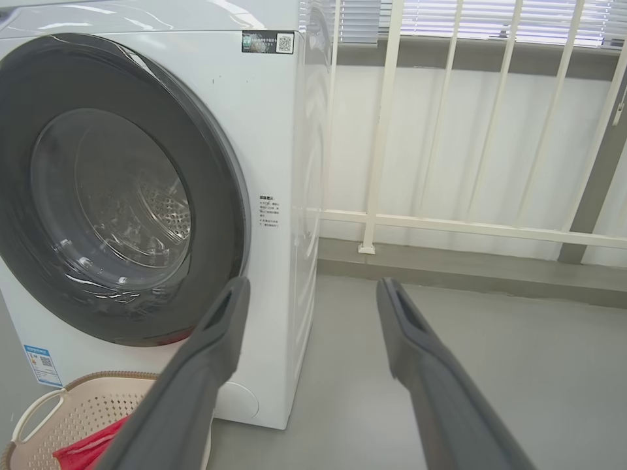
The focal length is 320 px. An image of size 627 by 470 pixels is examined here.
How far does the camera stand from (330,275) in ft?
4.34

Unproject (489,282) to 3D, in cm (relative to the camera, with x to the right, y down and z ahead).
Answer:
(70.6, 19.2, 131.5)

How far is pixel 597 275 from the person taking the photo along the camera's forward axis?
4.360ft

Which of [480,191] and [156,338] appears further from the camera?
[480,191]

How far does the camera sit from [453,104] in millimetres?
1226

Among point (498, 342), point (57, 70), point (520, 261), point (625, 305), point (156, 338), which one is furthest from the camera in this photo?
point (520, 261)

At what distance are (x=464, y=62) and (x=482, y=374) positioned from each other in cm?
105.6

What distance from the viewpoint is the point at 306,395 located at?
2.427 feet

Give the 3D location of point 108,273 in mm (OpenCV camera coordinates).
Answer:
(-387, 74, 583)

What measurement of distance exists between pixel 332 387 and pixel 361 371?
9.6 centimetres

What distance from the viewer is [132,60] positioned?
0.39 meters

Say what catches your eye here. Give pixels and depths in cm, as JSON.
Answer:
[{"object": "white railing", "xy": [467, 224], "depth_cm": 130.6}]

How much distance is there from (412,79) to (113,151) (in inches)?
43.07

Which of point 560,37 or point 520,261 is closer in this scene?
point 560,37

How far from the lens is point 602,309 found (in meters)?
1.17

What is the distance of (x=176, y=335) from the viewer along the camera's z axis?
0.52 meters

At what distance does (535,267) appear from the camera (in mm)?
1399

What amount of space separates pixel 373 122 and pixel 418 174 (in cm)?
28.3
